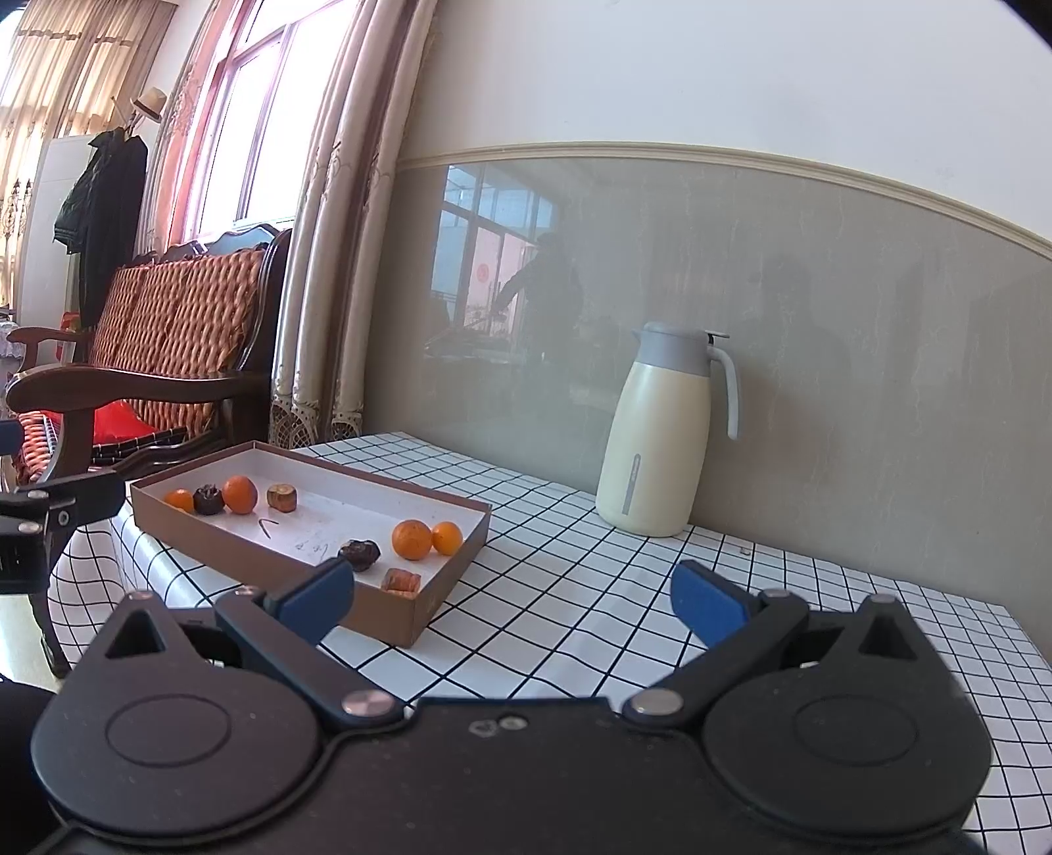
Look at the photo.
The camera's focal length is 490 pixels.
Prompt: If the cream thermos jug stays put and the smaller orange near [411, 538] is nudged sideways toward it, is the smaller orange near [411, 538] nudged right or left?
Response: right

Prompt: If you scanned the image starting at its left edge, which would you reach last, the cream thermos jug or the smaller orange near [411, 538]?
Response: the cream thermos jug

